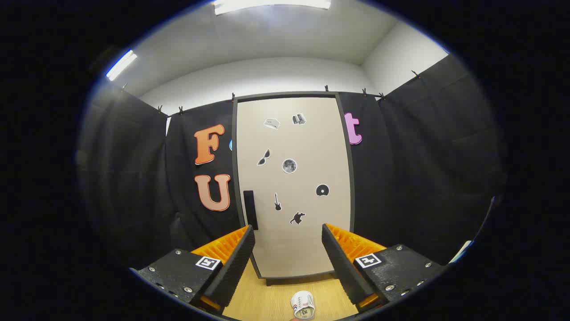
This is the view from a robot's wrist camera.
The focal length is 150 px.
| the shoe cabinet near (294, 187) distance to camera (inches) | 17.1 |
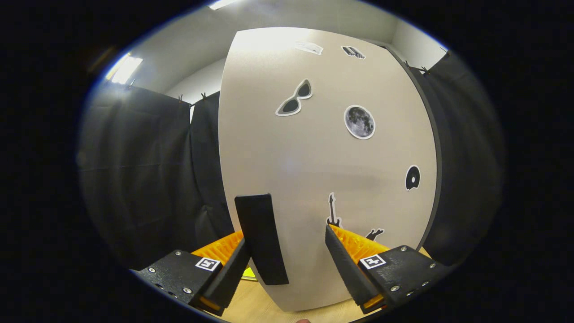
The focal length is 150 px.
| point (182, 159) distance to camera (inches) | 33.2 |
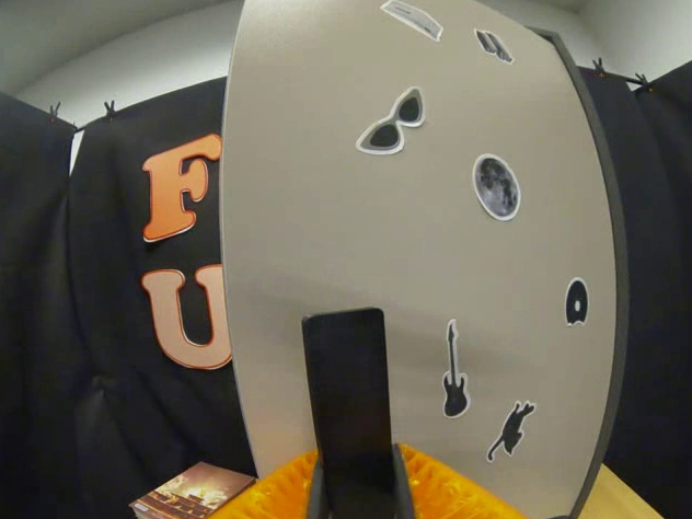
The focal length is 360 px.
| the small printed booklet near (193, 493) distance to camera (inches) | 19.8 |
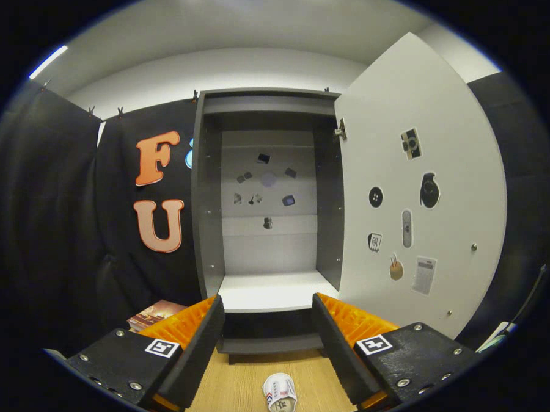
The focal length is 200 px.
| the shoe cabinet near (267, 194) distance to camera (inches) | 28.8 |
